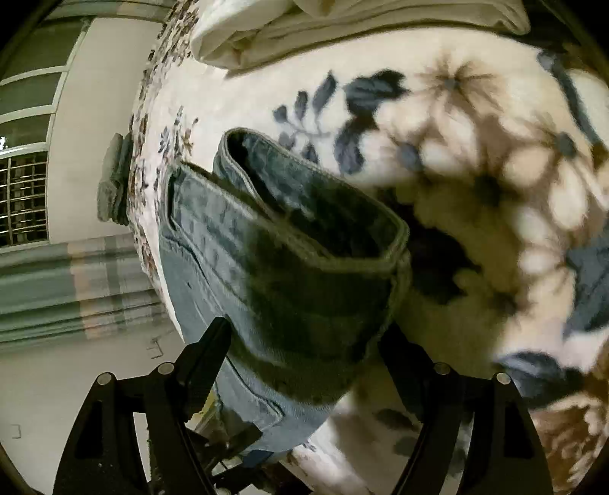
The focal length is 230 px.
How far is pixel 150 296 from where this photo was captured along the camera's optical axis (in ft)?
4.775

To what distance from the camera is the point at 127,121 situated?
2.685ft

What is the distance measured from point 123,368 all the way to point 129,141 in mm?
1385

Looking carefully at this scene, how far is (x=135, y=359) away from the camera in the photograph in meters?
1.222

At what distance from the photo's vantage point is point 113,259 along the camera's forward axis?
115.8 centimetres

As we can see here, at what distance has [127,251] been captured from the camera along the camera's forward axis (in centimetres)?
122.0

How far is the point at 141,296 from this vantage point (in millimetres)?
1403

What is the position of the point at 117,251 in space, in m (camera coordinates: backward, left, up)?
(-1.162, 1.187, 0.035)

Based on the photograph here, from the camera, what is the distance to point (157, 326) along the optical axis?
157.3 centimetres

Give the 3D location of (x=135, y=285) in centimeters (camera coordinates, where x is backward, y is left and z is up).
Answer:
(-133.6, 117.2, -19.8)

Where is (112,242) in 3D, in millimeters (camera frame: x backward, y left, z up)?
(-1114, 1191, 89)

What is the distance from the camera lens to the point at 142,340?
1392 mm

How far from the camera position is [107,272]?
3.753ft

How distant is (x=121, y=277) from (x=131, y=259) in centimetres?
15.3
